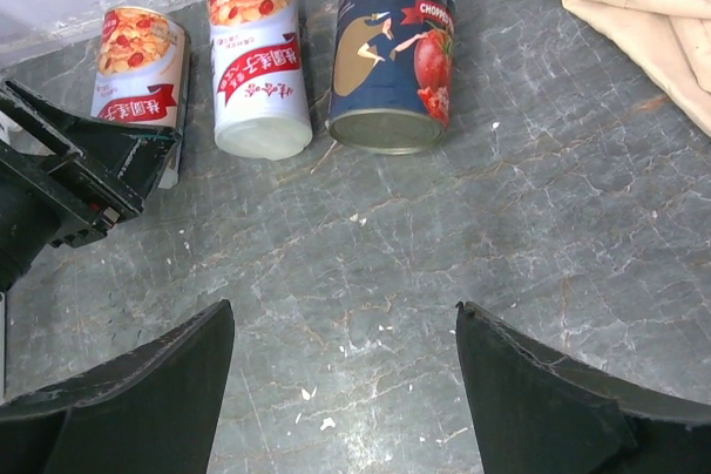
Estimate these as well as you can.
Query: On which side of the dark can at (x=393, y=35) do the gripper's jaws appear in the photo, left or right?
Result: left
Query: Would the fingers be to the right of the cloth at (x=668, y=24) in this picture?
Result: no
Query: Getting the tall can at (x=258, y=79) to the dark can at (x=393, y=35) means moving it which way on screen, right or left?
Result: right
